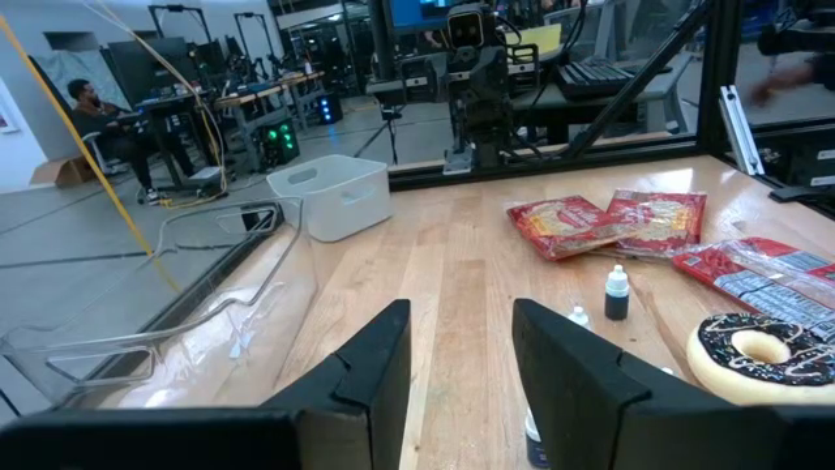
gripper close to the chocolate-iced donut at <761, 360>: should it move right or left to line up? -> Right
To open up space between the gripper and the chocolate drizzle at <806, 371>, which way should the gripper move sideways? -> Left
